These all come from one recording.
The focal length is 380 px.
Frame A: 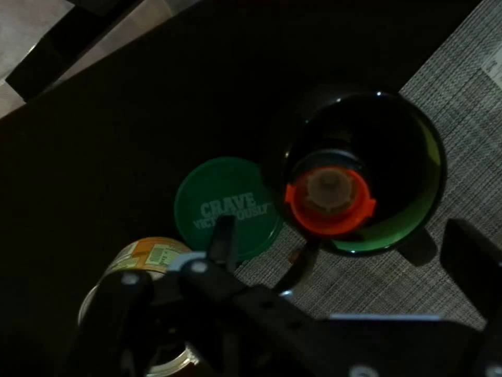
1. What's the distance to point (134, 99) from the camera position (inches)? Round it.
12
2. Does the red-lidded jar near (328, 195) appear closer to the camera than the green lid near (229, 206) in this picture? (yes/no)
Yes
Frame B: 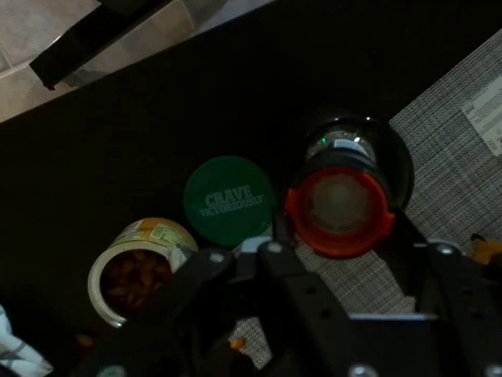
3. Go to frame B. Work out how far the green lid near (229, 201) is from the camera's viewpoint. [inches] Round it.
15
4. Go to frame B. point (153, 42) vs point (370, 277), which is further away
point (153, 42)
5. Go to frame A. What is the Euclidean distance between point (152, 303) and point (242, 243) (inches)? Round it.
9
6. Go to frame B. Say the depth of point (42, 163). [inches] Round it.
14
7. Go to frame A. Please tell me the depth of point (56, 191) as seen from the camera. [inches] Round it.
12
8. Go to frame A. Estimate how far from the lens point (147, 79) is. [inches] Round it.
12
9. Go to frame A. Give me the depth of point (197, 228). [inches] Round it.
13
